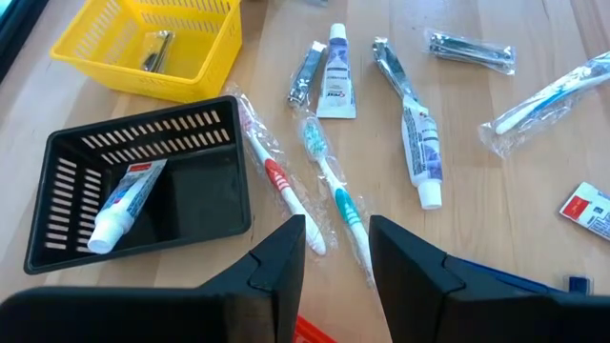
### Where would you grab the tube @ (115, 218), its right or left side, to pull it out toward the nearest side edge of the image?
left

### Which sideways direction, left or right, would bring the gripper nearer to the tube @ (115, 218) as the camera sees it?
left

